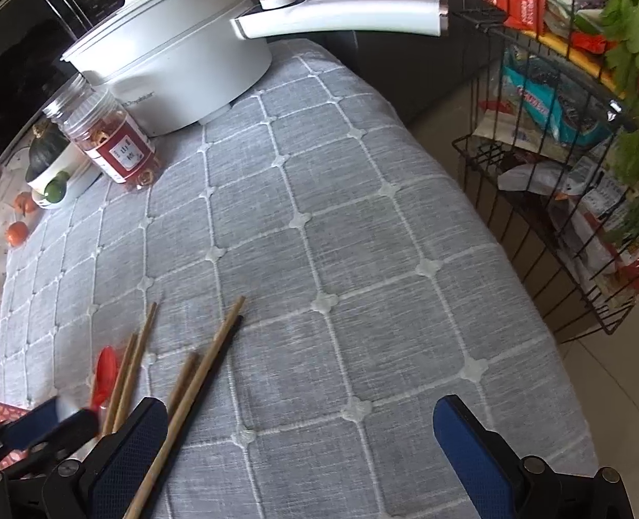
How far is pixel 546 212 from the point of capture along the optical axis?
0.290 meters

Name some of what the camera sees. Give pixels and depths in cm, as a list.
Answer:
- white pot [177, 63]: 25.6 cm
- grey quilted tablecloth [352, 255]: 21.5 cm
- jar [109, 136]: 24.2 cm

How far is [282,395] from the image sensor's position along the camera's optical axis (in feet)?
0.587

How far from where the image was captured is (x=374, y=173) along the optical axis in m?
0.244

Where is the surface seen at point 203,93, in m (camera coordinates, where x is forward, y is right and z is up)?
(0.301, -0.122, 0.188)

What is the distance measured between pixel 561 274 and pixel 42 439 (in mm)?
471

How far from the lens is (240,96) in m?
0.348

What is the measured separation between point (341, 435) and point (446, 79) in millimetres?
817

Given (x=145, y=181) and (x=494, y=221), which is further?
(x=494, y=221)

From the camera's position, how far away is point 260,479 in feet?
0.504

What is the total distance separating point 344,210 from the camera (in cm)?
23.4

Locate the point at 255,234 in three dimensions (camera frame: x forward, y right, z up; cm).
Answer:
(24.3, -4.9, 2.0)

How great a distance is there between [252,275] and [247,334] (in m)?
0.044

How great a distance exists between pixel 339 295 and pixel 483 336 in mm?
94

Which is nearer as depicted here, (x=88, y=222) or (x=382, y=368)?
(x=382, y=368)

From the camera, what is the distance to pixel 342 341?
0.187 meters

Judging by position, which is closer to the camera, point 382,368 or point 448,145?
point 382,368

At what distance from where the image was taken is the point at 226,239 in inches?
9.73
